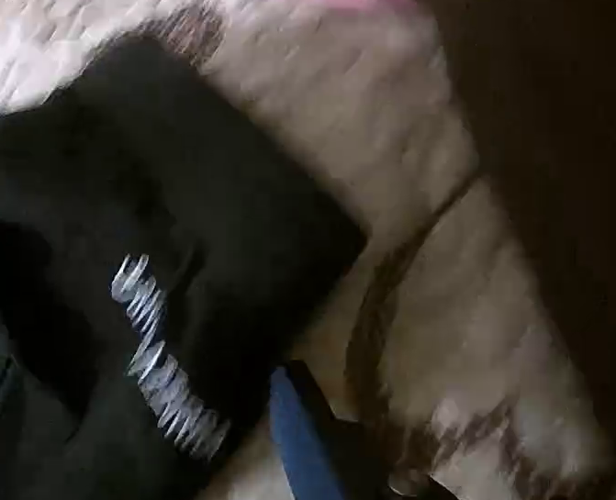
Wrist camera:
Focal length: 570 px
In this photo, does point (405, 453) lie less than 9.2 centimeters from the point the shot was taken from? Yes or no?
No
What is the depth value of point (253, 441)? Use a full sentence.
The picture puts point (253, 441) at a depth of 14.6 centimeters.
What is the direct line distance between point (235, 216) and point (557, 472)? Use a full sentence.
The 3D distance between point (235, 216) and point (557, 472) comes to 11.3 centimeters.
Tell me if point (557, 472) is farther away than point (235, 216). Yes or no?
No
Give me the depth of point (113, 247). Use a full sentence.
In this image, the depth of point (113, 247) is roughly 16.4 centimeters.
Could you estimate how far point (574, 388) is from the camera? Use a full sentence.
The estimated depth of point (574, 388) from the camera is 13.5 centimeters.
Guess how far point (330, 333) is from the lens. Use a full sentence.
The range from the camera to point (330, 333) is 15.2 centimeters.
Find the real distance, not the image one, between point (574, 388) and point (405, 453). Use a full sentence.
The Euclidean distance from point (574, 388) to point (405, 453) measures 4.8 centimeters.
